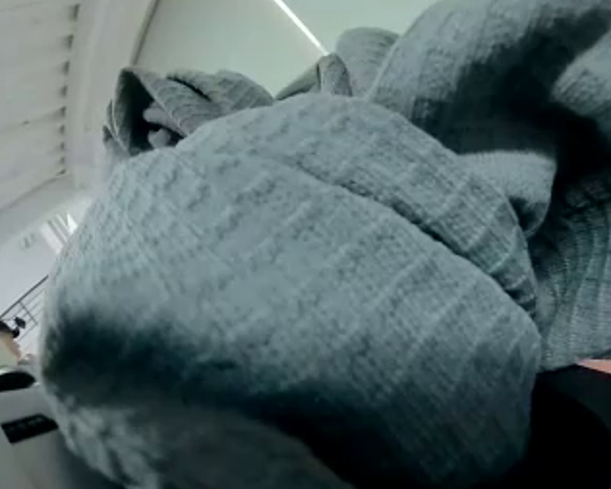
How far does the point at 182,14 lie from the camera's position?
1.368m

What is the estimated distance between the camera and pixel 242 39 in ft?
4.234

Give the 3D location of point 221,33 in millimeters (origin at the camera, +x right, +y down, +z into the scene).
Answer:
(-501, -1079, 1327)

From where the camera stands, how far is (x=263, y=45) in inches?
49.53

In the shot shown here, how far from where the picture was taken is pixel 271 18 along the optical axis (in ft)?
3.785

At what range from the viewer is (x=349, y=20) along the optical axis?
39.23 inches

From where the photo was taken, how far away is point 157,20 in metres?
1.479

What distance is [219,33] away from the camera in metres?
1.330

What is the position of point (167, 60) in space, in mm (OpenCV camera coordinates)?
(-932, -1104, 1618)

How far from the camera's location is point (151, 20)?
1.503m

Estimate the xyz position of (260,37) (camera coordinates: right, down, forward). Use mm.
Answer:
(-270, -991, 1240)

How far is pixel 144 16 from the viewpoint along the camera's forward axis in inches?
59.15

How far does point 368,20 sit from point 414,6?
7.96 inches
